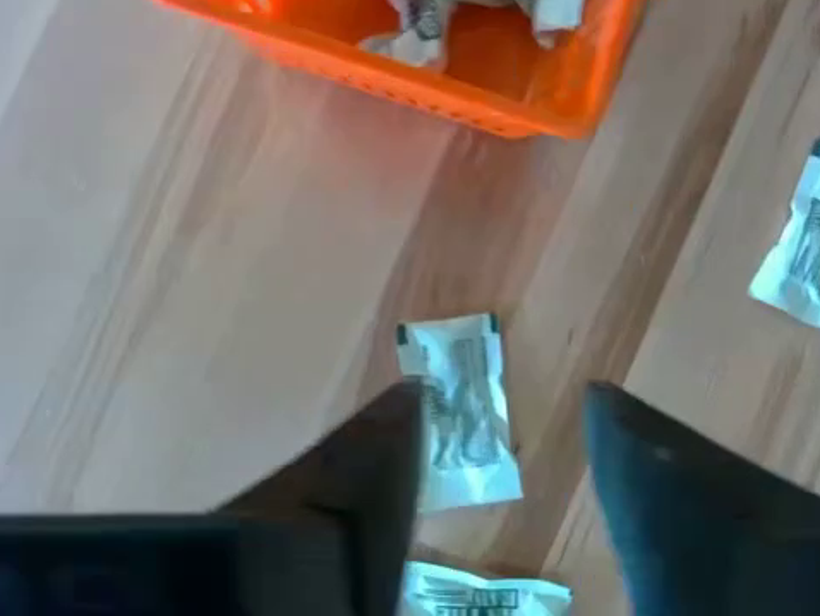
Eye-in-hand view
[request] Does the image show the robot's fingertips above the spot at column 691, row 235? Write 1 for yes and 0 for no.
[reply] 0.
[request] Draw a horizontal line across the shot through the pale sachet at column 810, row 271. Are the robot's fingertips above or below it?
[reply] The robot's fingertips appear below the pale sachet at column 810, row 271 in the shot.
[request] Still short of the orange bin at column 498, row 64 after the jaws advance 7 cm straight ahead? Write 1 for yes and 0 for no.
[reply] 1
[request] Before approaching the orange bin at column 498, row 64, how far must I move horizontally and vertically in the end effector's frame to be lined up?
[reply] You'd move 0.2 cm right and 7.0 cm up.
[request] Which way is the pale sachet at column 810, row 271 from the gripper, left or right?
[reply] I'm going with right.
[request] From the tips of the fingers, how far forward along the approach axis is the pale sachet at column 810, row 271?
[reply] Something like 9.1 cm.
